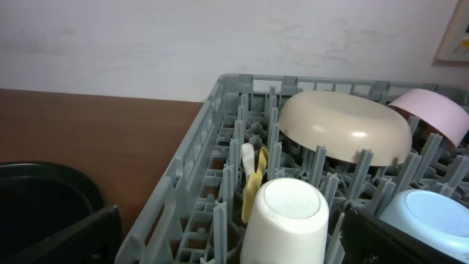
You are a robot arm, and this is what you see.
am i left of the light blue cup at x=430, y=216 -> Yes.
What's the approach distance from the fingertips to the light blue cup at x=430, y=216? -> 6.3 centimetres.
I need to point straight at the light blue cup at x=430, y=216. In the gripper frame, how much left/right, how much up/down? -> Right: 14.8 centimetres / down: 6.0 centimetres.
